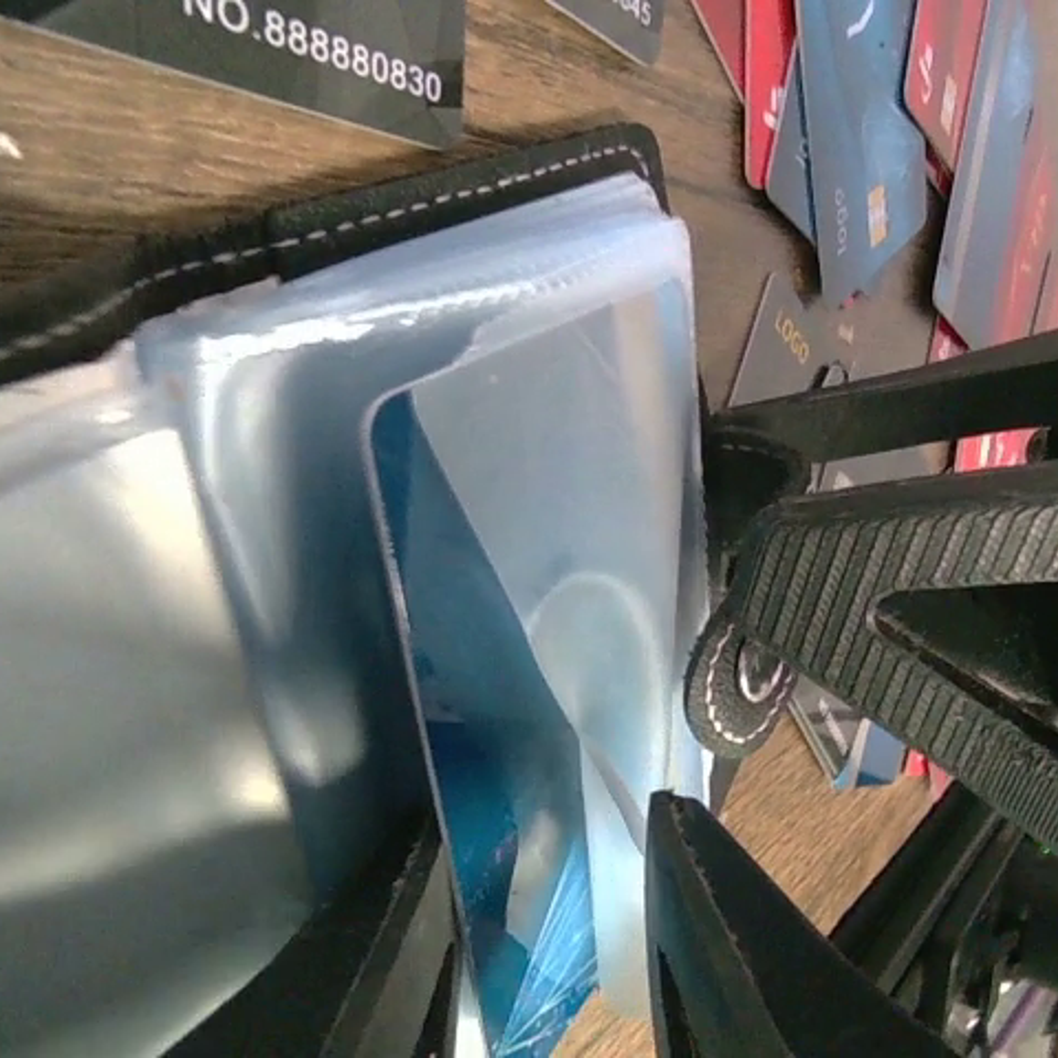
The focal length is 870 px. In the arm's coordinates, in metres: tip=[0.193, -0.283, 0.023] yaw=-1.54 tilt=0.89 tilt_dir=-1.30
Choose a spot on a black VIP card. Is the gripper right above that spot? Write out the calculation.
Black VIP card: pixel (375, 65)
Where the gripper would land: (552, 850)
Error right in the image ≈ -0.007 m
Error up in the image ≈ 0.081 m
Image right, in the arm's axes = (cos(yaw), sin(yaw)) = (cos(-1.54), sin(-1.54)) = (0.031, -1.000)
Image up, in the arm's axes = (-sin(yaw), cos(yaw)) = (1.000, 0.031)
Move = error right · image right + error up · image up = -0.007 · (0.031, -1.000) + 0.081 · (1.000, 0.031) = (0.081, 0.010) m
New position = tip + move = (0.193, -0.283) + (0.081, 0.010) = (0.274, -0.273) m
Distance to move = √(0.081² + 0.010²) = 0.082 m
Lined up (within 0.02 m)? 0.082 ≥ 0.02, so no
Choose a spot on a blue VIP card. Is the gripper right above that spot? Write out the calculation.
Blue VIP card: pixel (865, 142)
Where the gripper would land: (552, 850)
Error right in the image ≈ 0.107 m
Error up in the image ≈ 0.089 m
Image right, in the arm's axes = (cos(yaw), sin(yaw)) = (cos(-1.54), sin(-1.54)) = (0.031, -1.000)
Image up, in the arm's axes = (-sin(yaw), cos(yaw)) = (1.000, 0.031)
Move = error right · image right + error up · image up = 0.107 · (0.031, -1.000) + 0.089 · (1.000, 0.031) = (0.092, -0.104) m
New position = tip + move = (0.193, -0.283) + (0.092, -0.104) = (0.285, -0.387) m
Distance to move = √(0.092² + (-0.104)²) = 0.139 m
Lined up (within 0.02 m)? 0.139 ≥ 0.02, so no
